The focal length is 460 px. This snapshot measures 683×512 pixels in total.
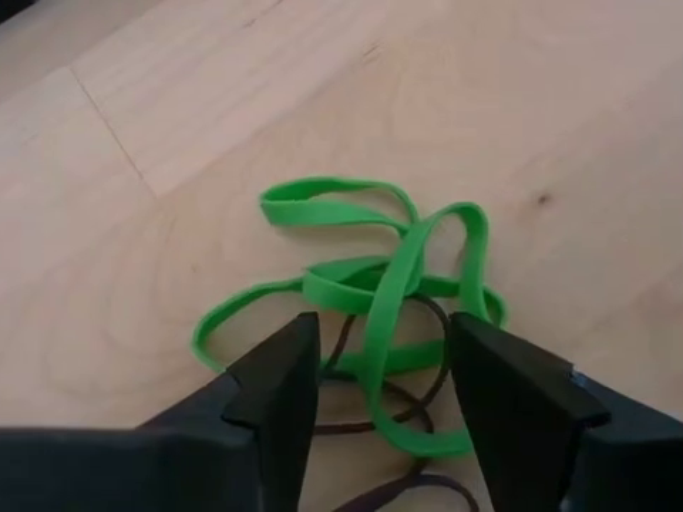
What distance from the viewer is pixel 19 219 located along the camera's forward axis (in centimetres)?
12.3

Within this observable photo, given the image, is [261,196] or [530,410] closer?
[530,410]

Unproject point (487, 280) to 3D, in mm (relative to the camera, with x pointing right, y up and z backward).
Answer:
(38, -7, -121)

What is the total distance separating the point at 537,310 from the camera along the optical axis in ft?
0.394

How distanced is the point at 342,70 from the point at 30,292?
0.335 feet

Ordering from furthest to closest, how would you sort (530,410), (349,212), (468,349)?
(349,212), (468,349), (530,410)

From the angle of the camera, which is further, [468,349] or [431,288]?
[431,288]

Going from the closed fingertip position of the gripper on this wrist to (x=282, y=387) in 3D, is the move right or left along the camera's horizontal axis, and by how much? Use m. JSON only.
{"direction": "left", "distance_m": 0.020}

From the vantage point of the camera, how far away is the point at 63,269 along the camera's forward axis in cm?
12.1

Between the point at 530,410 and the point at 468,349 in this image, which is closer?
the point at 530,410

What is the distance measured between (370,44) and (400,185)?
0.131 ft

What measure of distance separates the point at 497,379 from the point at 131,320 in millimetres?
91

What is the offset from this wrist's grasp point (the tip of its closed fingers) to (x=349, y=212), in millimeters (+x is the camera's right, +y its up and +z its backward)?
(-9, 31, -8)

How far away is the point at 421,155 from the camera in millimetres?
124

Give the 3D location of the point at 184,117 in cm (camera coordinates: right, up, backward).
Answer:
(-4.2, 3.7, -12.5)

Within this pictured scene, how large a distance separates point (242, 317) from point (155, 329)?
2.3 centimetres

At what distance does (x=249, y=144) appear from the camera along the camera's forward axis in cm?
12.4

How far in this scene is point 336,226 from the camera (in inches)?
4.80

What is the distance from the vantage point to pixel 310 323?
0.322 feet

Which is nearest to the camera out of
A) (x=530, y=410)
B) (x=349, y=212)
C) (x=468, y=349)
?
(x=530, y=410)

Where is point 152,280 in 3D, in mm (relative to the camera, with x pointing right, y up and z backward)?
(-50, -7, -121)

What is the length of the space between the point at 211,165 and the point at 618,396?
105 millimetres

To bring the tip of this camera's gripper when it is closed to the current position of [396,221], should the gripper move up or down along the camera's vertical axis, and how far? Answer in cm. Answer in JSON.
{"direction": "up", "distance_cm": 2.9}

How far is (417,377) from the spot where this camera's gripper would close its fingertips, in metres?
0.017

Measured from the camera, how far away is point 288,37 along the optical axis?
12.6 centimetres

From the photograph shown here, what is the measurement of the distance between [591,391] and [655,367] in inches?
2.73

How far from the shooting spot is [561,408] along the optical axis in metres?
0.063
